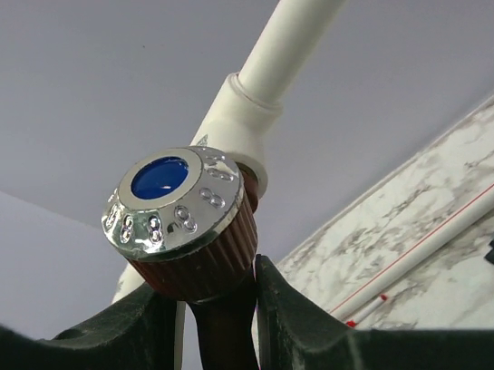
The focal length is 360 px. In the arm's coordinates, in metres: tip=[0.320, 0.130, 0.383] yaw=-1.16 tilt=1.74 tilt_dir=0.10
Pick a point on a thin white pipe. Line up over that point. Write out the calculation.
Thin white pipe: at (297, 24)
Where the gripper would land: right of the image
Error right in the image ≈ 0.093 m, ignoring height (the point only appears left of the landing spot because of the viewpoint)
Error up in the image ≈ 0.045 m
Image right, in the arm's axes = (cos(yaw), sin(yaw)) = (cos(-1.16), sin(-1.16)) = (0.399, -0.917)
Image up, in the arm's axes = (-sin(yaw), cos(yaw)) = (0.917, 0.399)
Move = error right × image right + error up × image up = 0.093 × (0.399, -0.917) + 0.045 × (0.917, 0.399) = (0.078, -0.067) m
Target = tip + move = (0.320, 0.130) + (0.078, -0.067) = (0.398, 0.063) m
Length of the move = √(0.078² + (-0.067)²) = 0.103 m
Already lined up (within 0.02 m)? 0.103 ≥ 0.02, so no
